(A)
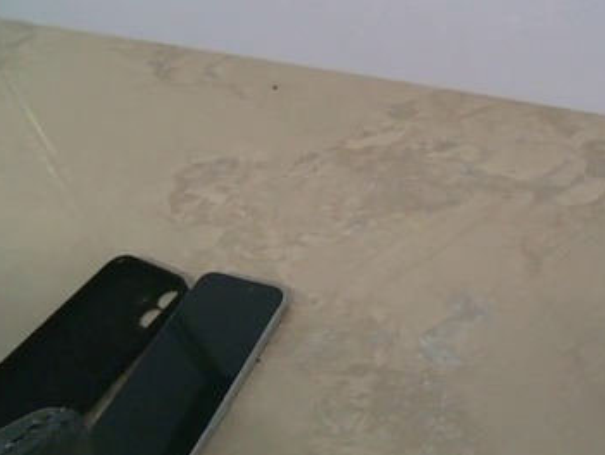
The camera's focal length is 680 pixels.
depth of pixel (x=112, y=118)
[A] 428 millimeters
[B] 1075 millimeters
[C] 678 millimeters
[C]

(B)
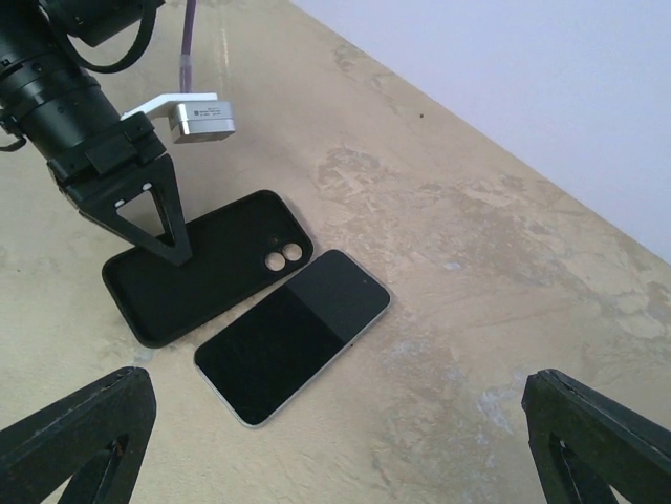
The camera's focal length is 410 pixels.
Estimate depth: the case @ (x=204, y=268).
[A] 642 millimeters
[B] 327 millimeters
[B]

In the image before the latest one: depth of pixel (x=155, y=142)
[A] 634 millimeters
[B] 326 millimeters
[A]

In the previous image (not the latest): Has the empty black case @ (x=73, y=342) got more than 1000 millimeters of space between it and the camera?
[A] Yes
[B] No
[B]

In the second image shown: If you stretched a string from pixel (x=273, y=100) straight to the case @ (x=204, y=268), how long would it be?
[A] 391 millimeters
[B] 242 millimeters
[B]

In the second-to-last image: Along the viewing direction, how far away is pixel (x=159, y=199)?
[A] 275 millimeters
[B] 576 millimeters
[B]

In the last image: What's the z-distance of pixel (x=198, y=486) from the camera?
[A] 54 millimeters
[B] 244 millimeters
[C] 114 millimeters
[B]

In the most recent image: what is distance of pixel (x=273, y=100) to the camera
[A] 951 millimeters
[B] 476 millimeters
[B]

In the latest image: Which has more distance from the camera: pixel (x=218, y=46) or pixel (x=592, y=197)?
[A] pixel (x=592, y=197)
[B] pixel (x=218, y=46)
[B]

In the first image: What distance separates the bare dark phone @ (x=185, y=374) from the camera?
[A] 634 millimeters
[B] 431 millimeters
[B]

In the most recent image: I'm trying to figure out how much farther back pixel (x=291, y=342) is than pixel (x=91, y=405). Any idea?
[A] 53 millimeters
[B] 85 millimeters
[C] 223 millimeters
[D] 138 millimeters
[C]

